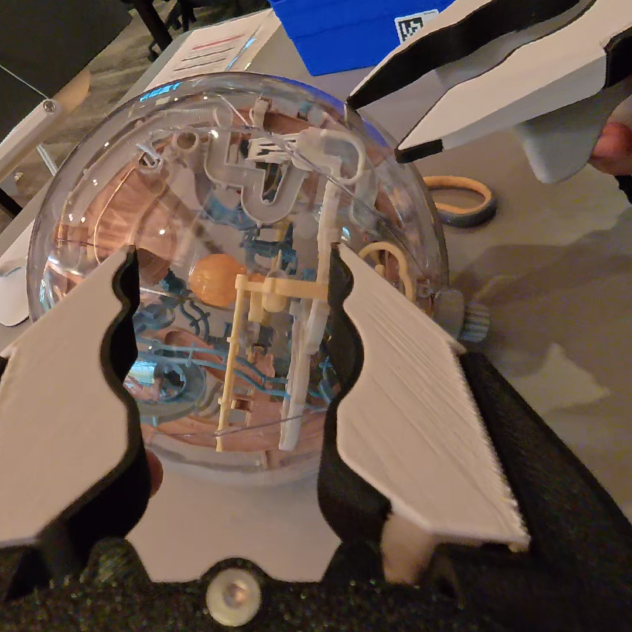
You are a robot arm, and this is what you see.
<question>Please determine whether the grey table seen at 576,342 is closer to the camera than the spot at pixel 256,266. Return a boolean.</question>
<answer>false</answer>
<question>Given the spot at pixel 415,494 and the spot at pixel 289,283, return the one closer to the camera.</question>
<answer>spot at pixel 415,494</answer>
<question>How far are the grey table seen at 576,342 and the spot at pixel 415,494 from each other? Use cm.</question>
<answer>23.8</answer>
<question>closer one? the spot at pixel 56,207 / the spot at pixel 455,167</question>
<answer>spot at pixel 56,207</answer>
